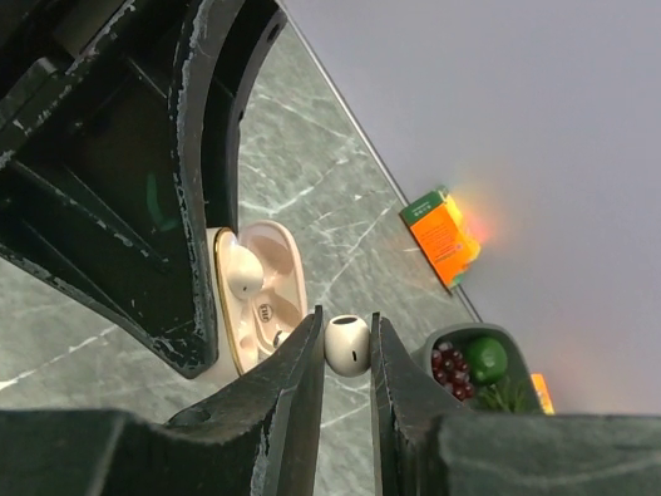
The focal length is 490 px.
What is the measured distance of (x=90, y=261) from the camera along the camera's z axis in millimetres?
153

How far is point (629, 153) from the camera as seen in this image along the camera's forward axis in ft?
2.081

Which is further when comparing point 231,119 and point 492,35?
point 492,35

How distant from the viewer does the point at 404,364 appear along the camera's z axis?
10.0 centimetres

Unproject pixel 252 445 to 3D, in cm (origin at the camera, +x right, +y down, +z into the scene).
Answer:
(-1.0, 2.4, 6.0)

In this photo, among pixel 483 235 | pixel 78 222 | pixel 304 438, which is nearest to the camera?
pixel 304 438

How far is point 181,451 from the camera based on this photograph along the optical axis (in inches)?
1.72

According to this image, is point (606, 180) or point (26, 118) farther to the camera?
point (606, 180)

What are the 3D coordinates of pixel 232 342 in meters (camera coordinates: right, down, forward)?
(-0.032, 0.031, 0.165)

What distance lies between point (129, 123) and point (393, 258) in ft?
1.979

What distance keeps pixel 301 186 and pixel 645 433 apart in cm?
63.3

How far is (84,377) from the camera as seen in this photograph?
0.385 metres

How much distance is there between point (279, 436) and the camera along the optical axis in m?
0.075

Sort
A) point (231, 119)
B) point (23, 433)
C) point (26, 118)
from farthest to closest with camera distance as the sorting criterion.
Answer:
point (231, 119), point (26, 118), point (23, 433)

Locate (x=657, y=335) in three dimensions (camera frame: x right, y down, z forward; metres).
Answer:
(0.477, 0.128, 0.680)

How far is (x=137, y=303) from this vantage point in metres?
0.155

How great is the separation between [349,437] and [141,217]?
17.36 inches

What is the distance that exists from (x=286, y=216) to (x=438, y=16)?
1.239 feet

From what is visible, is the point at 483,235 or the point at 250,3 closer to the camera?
the point at 250,3

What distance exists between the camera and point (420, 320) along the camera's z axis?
2.313 feet

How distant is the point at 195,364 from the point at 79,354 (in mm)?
278

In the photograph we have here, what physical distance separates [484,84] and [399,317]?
1.177 ft

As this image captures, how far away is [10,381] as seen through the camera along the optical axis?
1.159 ft
